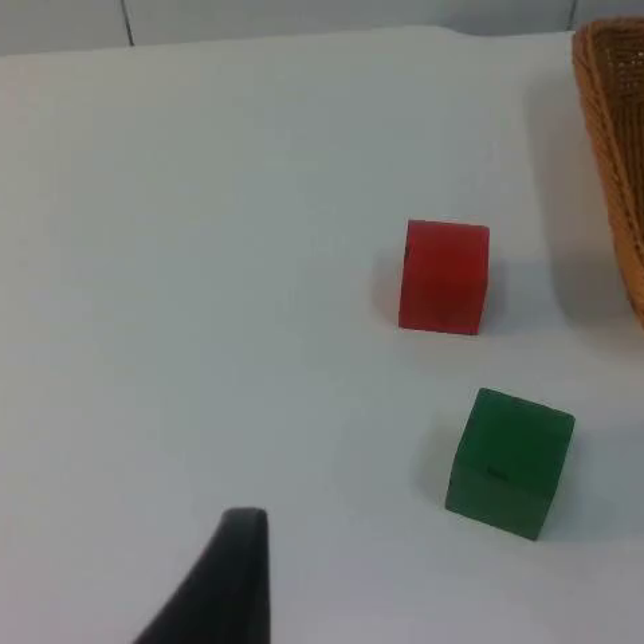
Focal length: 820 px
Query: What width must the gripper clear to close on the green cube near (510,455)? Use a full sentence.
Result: A gripper closing on the green cube near (510,455) needs an opening of about 4.8 centimeters.
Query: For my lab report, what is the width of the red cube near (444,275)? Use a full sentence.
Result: Measured across, the red cube near (444,275) comes to 4.7 centimeters.
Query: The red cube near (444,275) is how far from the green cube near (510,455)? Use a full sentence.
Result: From the green cube near (510,455) to the red cube near (444,275) it is 12.3 centimeters.
